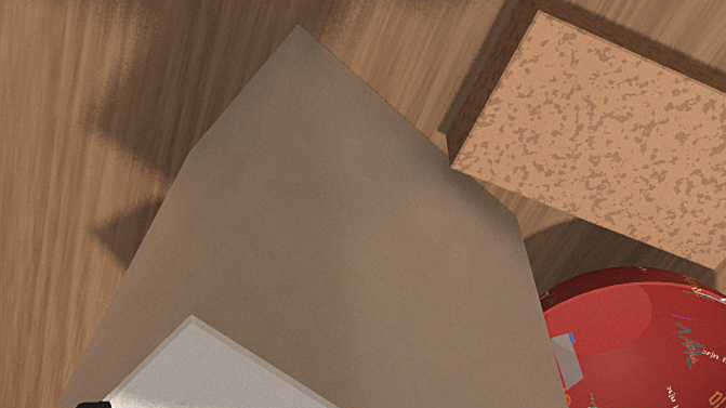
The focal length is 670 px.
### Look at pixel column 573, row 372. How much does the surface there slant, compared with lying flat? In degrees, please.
42 deg

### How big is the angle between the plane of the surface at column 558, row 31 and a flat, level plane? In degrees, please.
0 deg

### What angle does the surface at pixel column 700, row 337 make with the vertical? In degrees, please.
42 deg

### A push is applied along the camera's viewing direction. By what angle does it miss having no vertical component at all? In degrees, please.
58 deg

